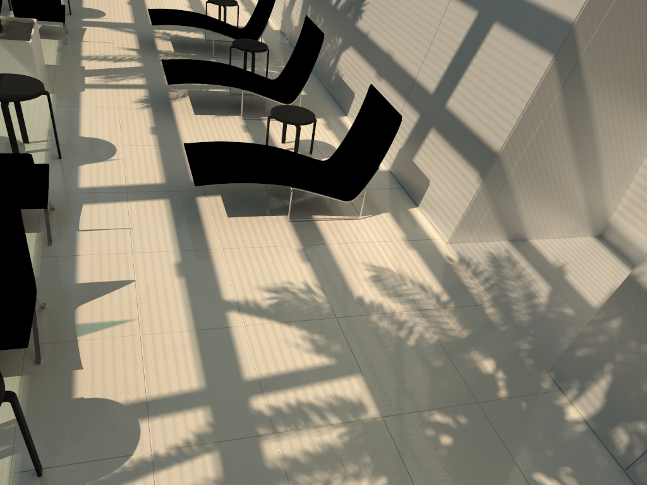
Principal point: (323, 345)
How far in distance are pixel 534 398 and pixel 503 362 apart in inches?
16.5

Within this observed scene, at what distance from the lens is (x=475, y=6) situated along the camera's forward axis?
5851 mm

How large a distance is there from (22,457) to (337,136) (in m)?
6.03

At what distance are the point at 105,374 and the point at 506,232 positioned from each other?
14.7 feet

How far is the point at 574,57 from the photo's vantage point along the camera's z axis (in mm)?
4924

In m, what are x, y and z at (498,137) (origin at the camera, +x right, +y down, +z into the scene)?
(1.72, -2.05, 5.42)

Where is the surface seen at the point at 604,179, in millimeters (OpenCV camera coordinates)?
(3096, -1819, 6059)

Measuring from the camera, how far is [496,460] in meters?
3.95

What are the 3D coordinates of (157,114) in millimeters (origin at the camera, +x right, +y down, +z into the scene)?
(-2231, -3100, 7410)

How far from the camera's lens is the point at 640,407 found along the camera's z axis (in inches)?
156

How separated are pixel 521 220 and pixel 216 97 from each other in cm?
486

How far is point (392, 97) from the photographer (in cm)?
722

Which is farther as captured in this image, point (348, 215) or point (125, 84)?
point (125, 84)

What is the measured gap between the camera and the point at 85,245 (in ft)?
16.7

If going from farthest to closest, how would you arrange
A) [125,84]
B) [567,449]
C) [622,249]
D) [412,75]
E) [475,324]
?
[125,84] → [412,75] → [622,249] → [475,324] → [567,449]

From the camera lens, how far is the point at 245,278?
5069mm

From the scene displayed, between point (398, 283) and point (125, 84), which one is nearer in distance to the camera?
point (398, 283)

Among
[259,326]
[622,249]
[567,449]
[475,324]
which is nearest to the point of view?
[567,449]

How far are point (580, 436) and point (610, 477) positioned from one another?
373mm

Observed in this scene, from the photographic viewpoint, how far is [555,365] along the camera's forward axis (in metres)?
4.65

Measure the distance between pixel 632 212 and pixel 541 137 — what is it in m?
1.66

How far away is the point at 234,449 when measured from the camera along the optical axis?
3692 millimetres
